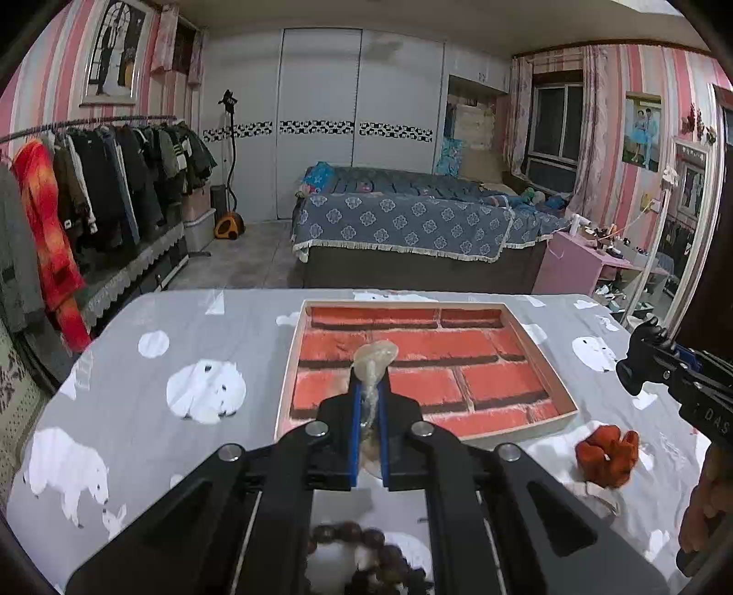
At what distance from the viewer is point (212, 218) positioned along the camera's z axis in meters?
2.73

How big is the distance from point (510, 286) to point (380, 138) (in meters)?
2.37

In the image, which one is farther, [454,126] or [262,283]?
[454,126]

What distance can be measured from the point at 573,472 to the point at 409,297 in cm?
39.2

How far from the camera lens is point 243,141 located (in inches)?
109.76

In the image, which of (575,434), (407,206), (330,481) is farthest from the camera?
(407,206)

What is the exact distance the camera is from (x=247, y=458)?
6.4 centimetres

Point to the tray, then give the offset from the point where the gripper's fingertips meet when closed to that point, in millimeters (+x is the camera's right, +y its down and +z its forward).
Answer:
(541,366), offset (245, 58, 204)

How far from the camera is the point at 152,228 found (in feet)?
5.23

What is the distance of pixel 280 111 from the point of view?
105.86 inches

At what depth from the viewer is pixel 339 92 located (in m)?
2.66

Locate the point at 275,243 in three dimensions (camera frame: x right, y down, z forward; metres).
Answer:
(-0.939, -0.580, 2.731)

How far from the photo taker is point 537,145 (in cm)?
272.0

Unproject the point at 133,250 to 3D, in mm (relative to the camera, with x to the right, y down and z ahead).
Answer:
(-1400, -302, 1234)

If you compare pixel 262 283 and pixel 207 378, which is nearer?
pixel 207 378

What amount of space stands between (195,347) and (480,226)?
5.397 ft

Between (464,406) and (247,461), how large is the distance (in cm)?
29.4

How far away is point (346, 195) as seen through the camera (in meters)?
1.44
